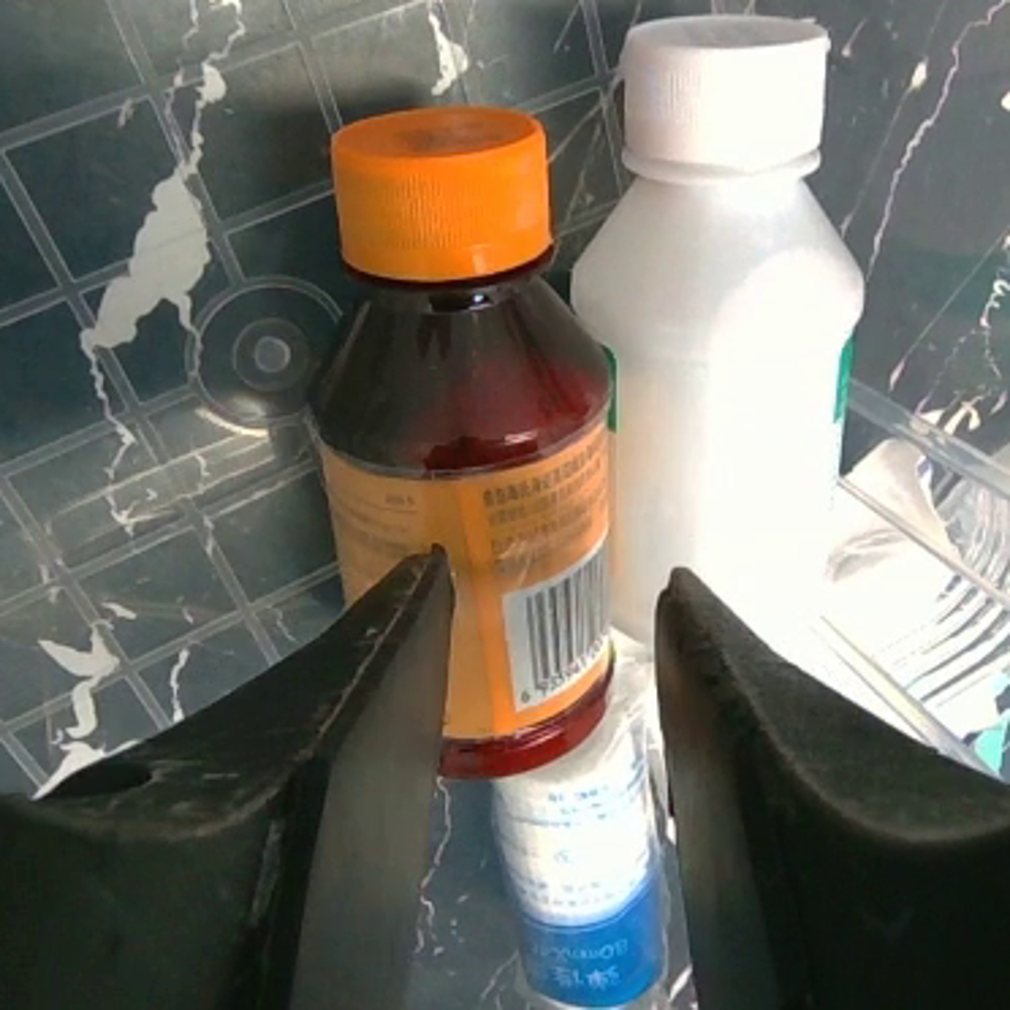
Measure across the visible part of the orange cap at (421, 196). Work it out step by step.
Actual size: about 2.7 cm
Opposite edges: (337, 205), (547, 183)
Size in pixels = sqrt((547 - 337)^2 + (205 - 183)^2) = 211 px
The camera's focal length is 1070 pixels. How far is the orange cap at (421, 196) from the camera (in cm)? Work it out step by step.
Distance from the camera = focal length * actual size / size in pixels = 1070 * 2.7 / 211 = 13.7 cm
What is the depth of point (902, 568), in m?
0.244
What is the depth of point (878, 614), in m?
0.248
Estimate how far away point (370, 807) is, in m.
0.090
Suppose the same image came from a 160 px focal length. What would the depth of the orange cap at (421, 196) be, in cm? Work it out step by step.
Distance from the camera = focal length * actual size / size in pixels = 160 * 2.7 / 211 = 2.0 cm
